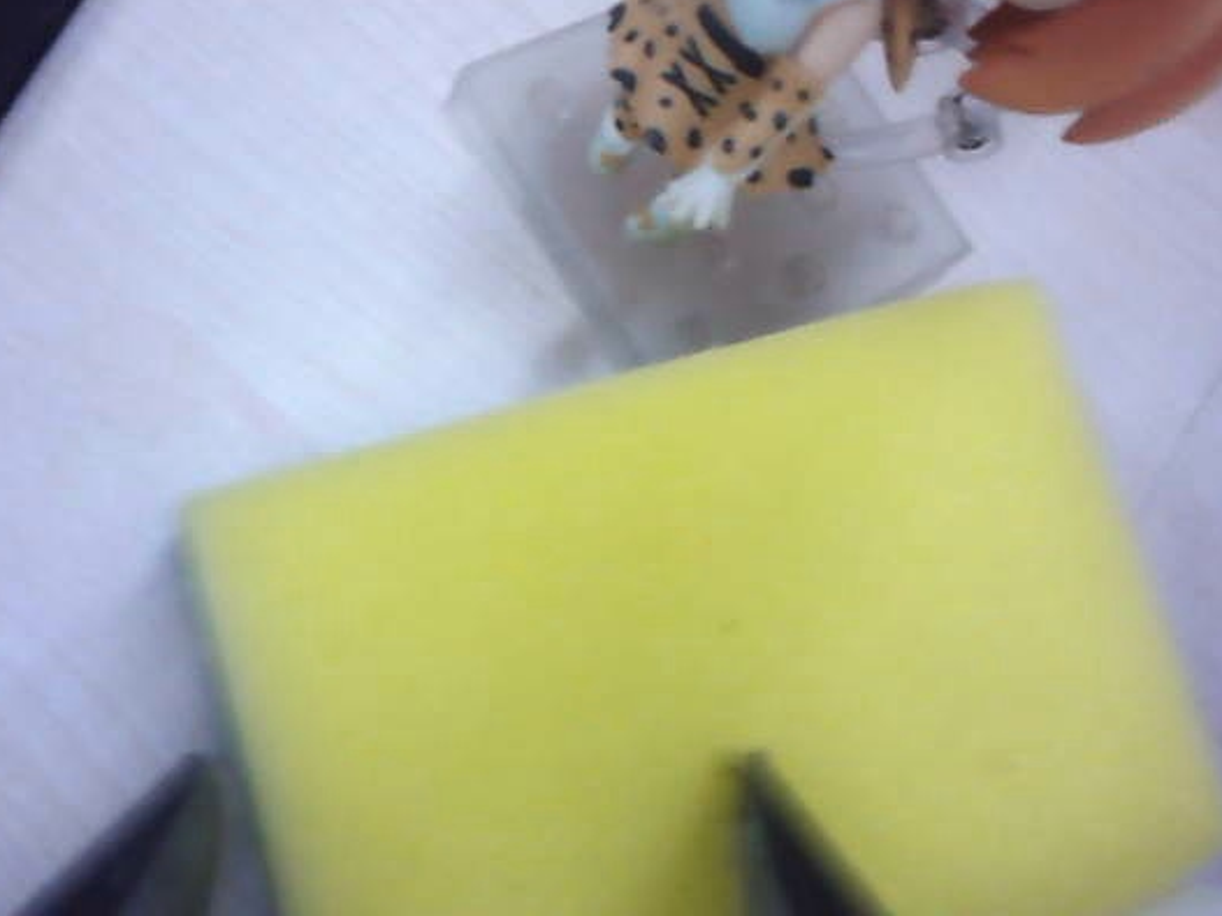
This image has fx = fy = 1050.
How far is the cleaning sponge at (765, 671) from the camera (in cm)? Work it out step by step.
True span ≈ 9.8 cm
Edge pixels: (257, 807), (1140, 572)
Apparent span = √((1140 − 257)² + (807 − 572)²) = 914 px
Distance = focal length × true span ÷ apparent span = 1050 × 9.8 ÷ 914 = 11.3 cm
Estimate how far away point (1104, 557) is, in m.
0.121
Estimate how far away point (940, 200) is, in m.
0.173
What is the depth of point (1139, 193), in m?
0.190
